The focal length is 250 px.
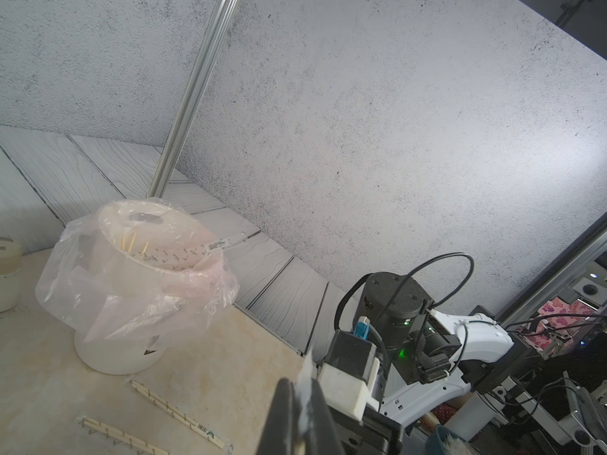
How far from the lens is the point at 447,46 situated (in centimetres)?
59.9

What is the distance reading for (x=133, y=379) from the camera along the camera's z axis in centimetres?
42.7

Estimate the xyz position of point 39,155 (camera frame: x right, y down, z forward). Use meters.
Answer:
(-0.487, -0.124, 0.449)

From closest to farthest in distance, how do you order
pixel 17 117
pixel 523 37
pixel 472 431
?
pixel 17 117 → pixel 523 37 → pixel 472 431

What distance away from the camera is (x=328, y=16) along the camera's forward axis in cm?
63.1

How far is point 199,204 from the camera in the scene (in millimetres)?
760

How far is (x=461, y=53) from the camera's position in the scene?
59.6cm

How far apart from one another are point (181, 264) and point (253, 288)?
0.37 meters

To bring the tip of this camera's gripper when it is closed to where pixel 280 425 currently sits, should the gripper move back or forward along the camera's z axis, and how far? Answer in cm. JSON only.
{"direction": "back", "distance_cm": 2.7}

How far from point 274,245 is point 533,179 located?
0.65 meters

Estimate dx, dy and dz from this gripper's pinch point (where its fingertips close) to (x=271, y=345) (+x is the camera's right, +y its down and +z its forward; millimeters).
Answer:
(-87, 258, 605)

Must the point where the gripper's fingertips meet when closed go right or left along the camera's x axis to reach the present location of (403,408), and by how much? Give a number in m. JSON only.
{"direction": "right", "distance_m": 0.184}

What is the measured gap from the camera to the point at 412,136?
647 millimetres

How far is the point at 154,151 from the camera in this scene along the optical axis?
710mm

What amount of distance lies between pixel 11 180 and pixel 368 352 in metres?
0.63

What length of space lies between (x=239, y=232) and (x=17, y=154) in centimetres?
47.5

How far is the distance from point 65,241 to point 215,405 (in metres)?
0.38

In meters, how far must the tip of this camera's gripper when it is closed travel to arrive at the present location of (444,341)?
0.29

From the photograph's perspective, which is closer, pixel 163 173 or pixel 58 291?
pixel 58 291

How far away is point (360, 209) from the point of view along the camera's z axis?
70.1 centimetres

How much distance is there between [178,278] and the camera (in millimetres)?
355

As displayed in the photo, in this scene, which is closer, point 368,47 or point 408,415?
point 408,415

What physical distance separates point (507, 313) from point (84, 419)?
91.8cm

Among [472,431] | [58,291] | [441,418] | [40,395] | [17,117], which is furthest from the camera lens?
[441,418]

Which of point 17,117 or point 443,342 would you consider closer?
point 443,342

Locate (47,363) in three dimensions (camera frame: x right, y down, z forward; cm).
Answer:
(-40.9, 20.3, 37.3)

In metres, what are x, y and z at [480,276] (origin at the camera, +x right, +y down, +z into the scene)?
(0.458, 0.122, 0.680)
